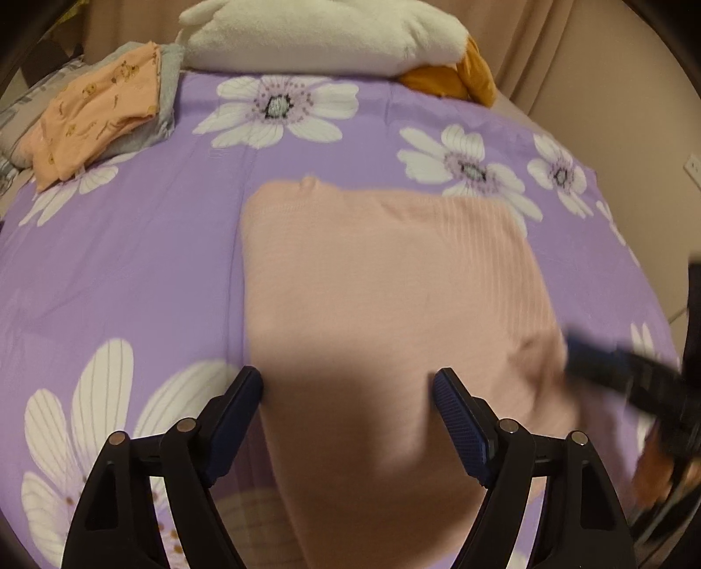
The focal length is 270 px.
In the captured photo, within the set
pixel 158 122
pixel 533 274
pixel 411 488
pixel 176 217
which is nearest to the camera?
pixel 411 488

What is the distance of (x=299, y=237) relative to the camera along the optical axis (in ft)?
0.499

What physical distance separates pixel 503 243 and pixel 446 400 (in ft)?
0.450

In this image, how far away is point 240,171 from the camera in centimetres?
23.3

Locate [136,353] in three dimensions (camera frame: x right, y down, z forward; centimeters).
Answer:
(-13.1, 3.3, 12.5)

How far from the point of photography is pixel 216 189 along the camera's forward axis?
21.4cm

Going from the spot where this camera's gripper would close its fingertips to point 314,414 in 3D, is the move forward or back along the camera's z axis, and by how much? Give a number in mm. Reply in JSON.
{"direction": "back", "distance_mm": 24}

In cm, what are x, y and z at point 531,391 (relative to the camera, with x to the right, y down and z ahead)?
(11.1, 5.6, 13.2)

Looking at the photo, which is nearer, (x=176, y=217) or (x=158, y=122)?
(x=176, y=217)

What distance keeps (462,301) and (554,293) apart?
16.2 cm

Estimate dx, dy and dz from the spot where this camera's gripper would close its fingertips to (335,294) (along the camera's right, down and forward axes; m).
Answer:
(-0.007, -0.037, 0.006)

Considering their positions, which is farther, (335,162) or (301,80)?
(301,80)

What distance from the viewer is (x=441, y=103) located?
1.153 ft

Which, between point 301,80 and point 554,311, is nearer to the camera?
point 554,311

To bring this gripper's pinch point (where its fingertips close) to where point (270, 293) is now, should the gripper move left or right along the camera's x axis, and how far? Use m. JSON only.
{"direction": "left", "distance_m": 0.040}

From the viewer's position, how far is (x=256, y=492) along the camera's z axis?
0.101 meters

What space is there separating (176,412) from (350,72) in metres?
0.487

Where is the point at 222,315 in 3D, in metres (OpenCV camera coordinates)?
(-0.077, 0.009, 0.151)

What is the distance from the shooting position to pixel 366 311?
13.4 cm

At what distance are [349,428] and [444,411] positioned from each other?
4.0cm

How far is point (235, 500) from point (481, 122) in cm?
57.0

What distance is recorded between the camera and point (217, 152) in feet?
0.822

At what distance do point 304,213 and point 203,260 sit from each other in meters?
0.080

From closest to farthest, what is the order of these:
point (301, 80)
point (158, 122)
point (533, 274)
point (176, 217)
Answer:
point (533, 274) < point (176, 217) < point (158, 122) < point (301, 80)

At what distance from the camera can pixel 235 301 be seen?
0.516 ft

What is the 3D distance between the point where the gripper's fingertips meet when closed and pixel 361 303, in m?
0.034

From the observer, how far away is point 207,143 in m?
0.262
